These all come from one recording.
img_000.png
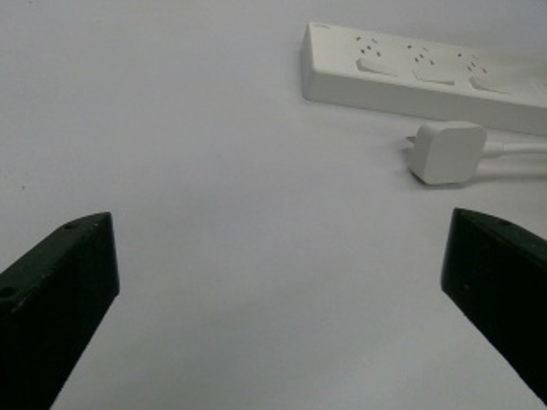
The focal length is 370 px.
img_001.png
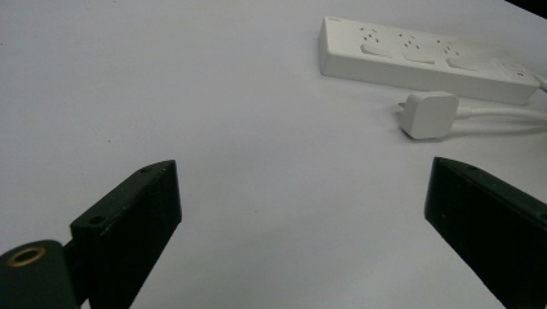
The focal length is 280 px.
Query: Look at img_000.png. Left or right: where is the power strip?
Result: right
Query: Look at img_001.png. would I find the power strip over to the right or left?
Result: right
